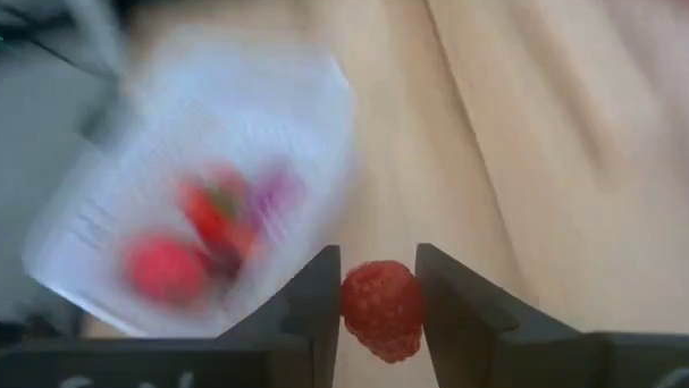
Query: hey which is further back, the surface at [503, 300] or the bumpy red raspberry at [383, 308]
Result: the bumpy red raspberry at [383, 308]
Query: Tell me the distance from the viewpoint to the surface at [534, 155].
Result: about 9.8 inches
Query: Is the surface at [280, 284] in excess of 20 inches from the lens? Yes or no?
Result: no
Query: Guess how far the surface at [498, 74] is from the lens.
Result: about 11.0 inches
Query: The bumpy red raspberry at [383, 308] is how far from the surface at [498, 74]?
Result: about 9.6 inches
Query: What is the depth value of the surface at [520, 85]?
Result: about 10.7 inches
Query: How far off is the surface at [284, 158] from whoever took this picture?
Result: about 11.5 inches
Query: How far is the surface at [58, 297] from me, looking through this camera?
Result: about 11.2 inches
